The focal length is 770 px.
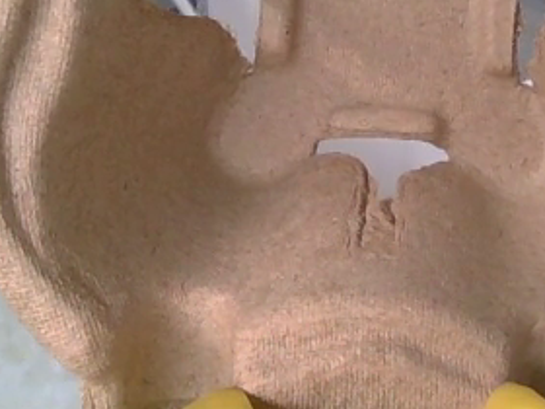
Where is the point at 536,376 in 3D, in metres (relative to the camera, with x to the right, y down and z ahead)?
(0.033, 0.022, 0.095)

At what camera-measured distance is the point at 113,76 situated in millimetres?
101

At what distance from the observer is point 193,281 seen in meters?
0.103

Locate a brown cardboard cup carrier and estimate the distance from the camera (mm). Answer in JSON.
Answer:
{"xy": [403, 24], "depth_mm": 122}

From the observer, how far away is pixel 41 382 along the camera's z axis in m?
0.534

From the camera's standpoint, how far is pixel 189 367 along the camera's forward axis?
0.102m

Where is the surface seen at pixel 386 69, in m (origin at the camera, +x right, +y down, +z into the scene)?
(0.019, -0.022, 0.124)

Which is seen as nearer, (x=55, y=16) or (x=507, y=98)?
(x=55, y=16)

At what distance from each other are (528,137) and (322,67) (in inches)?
1.40

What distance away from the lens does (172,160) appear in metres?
0.113

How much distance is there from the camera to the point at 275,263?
10.4 centimetres

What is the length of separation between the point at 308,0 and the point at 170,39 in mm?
27

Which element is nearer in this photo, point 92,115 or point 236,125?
point 92,115

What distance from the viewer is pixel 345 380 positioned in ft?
0.298

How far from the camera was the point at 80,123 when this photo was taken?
97mm

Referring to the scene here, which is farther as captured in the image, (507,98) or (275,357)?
(507,98)

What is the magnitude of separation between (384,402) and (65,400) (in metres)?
0.468
